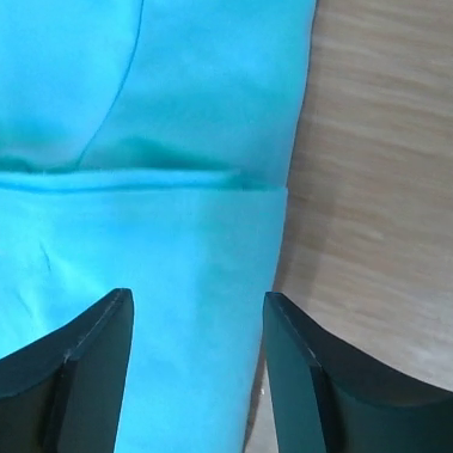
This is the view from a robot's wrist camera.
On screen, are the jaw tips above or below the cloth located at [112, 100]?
In the photo, the jaw tips are below the cloth located at [112, 100].

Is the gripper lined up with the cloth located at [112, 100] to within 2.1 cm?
No.

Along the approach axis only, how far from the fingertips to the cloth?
12.1 cm more.

